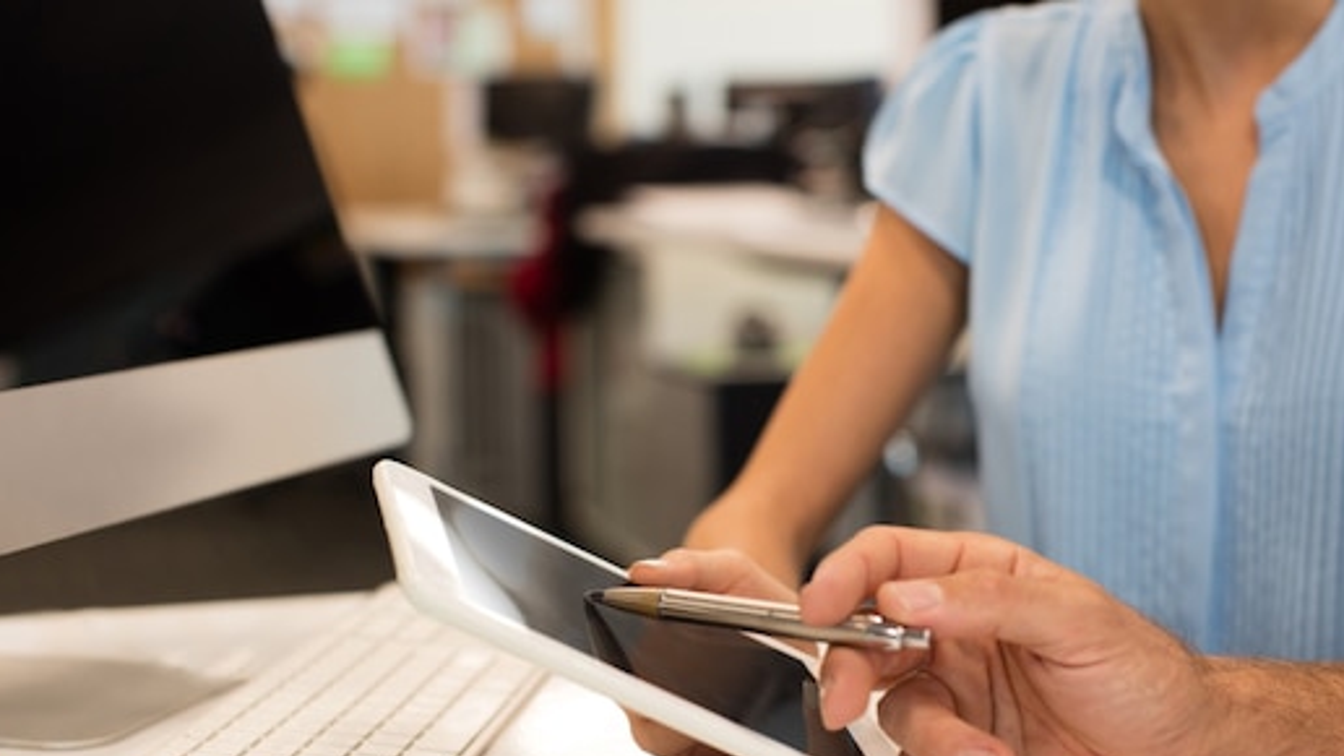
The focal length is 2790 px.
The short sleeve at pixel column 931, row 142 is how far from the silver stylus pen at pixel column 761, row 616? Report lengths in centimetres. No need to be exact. About 63 cm apart.
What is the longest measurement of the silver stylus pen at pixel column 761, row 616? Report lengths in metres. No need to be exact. Looks like 0.13 m.
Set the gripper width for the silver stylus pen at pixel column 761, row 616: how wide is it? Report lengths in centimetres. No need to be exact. My estimate is 1 cm.
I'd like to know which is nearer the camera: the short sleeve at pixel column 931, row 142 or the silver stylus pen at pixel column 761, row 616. I'd say the silver stylus pen.
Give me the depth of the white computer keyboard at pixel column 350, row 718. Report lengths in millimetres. It's about 1163 mm away.
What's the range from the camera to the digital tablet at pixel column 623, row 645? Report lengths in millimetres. Approximately 1027 mm.
